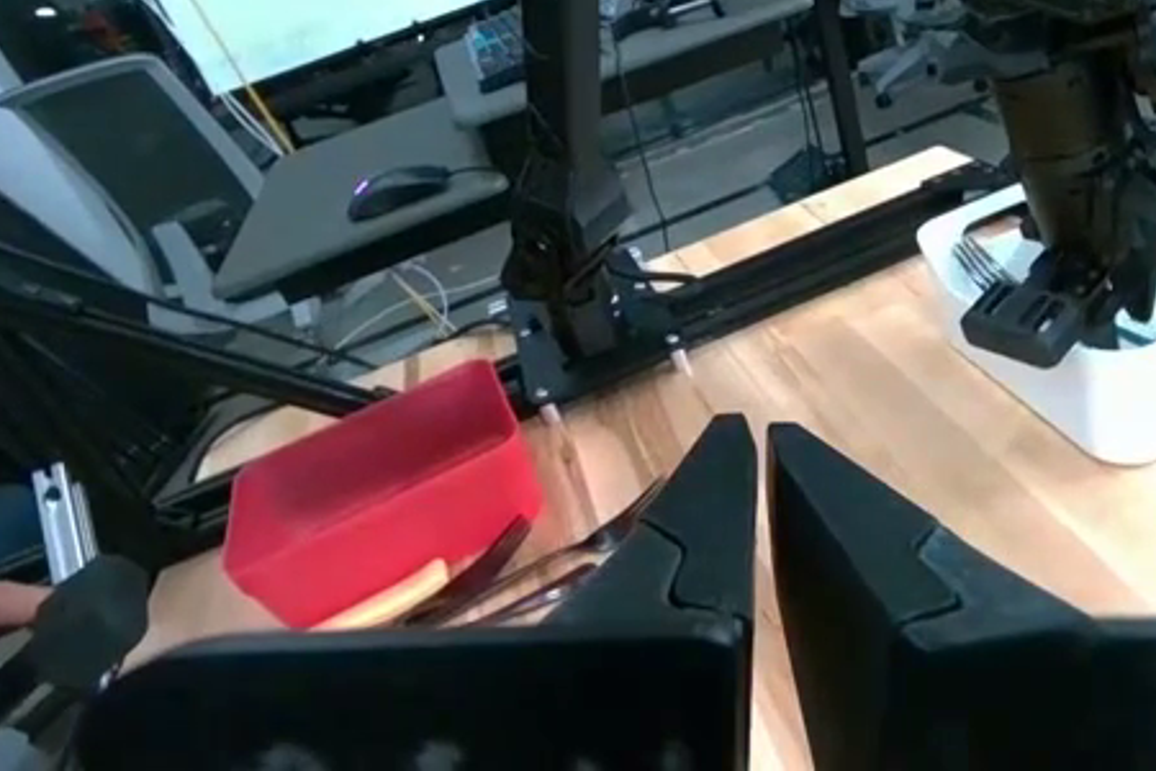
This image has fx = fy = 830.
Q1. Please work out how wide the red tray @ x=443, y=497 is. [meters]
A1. 0.183 meters.

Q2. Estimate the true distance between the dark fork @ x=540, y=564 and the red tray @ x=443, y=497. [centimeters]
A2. 7.1 centimeters.

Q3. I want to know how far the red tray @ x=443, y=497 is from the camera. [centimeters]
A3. 49.9 centimeters.

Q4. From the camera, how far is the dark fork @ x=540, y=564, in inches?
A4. 19.8 inches.

